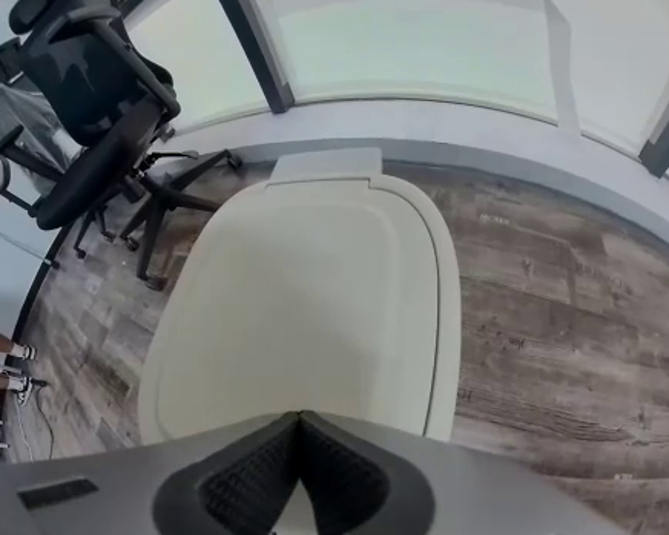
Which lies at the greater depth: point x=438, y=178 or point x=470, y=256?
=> Point x=438, y=178.
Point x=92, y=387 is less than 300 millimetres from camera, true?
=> No.
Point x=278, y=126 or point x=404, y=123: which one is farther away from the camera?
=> Point x=278, y=126.
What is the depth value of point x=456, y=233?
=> 610 millimetres.
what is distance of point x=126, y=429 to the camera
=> 463 millimetres.
